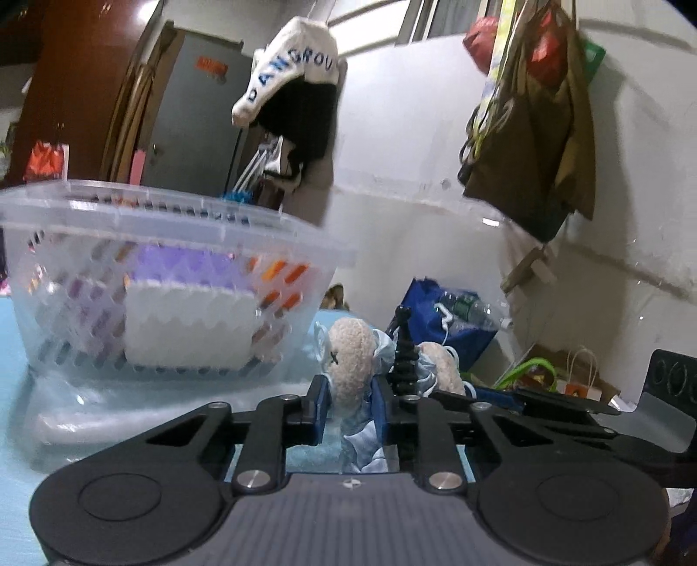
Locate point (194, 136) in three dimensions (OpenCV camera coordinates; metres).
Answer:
(-1.232, -1.384, 2.104)

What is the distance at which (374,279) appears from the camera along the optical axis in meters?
1.105

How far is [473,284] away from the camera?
2.681 feet

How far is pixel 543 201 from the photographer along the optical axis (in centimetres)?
52.4

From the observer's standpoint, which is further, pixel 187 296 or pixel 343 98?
pixel 343 98

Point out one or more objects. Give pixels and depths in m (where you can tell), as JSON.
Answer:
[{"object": "white wall", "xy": [435, 174], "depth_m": 0.911}, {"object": "small black flexible tripod", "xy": [403, 348]}, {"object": "clear plastic basket", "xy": [174, 244]}, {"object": "clear plastic wrap", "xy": [143, 413]}, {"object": "beige plush toy", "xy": [350, 359]}]

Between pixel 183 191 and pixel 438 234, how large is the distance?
221.9 centimetres

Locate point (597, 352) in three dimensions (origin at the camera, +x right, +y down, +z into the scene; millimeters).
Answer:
(548, 95, 559)

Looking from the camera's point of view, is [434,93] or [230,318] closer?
[230,318]

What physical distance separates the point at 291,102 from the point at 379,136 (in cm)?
40.3

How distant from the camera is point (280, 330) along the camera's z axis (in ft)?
0.818

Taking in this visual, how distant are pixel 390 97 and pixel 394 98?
0.023 m

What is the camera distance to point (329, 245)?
0.219m

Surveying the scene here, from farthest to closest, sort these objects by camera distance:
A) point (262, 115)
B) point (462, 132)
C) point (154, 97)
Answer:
1. point (154, 97)
2. point (262, 115)
3. point (462, 132)

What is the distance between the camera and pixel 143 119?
1.857m

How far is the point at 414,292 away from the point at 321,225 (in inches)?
26.75

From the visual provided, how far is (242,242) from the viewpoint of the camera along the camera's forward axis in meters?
0.182

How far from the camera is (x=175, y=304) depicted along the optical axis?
7.63 inches
